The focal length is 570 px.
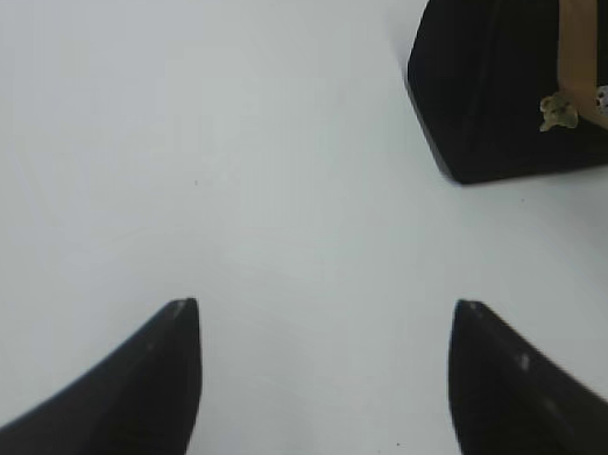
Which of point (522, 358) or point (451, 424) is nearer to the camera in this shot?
point (522, 358)

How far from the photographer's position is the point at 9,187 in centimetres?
50.5

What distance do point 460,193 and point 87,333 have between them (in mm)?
309

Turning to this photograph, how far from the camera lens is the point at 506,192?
479 mm

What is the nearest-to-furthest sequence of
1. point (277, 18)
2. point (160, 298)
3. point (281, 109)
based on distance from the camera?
point (160, 298) → point (281, 109) → point (277, 18)

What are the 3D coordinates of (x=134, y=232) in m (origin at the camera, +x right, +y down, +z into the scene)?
(-0.137, 0.003, 0.469)

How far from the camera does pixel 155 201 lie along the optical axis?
48.8 centimetres

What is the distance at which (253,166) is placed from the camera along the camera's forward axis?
50.9 centimetres

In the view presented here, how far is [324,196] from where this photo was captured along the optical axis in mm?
484

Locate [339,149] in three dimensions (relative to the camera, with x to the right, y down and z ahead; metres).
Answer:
(0.032, -0.071, 0.518)

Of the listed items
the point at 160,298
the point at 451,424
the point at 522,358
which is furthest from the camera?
the point at 160,298

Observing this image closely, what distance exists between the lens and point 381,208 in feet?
1.555

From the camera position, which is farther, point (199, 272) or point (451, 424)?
point (199, 272)

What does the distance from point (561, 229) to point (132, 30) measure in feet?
1.630

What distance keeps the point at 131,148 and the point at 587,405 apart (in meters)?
0.500

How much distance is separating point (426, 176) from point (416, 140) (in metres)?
0.045

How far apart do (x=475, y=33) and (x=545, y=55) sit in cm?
5.3

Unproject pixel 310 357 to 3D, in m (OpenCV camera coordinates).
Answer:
(0.004, 0.089, 0.399)

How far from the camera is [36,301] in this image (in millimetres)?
434

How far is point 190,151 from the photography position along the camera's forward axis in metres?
0.523

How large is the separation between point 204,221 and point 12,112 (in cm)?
25.0

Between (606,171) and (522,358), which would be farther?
(606,171)

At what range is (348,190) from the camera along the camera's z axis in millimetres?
488
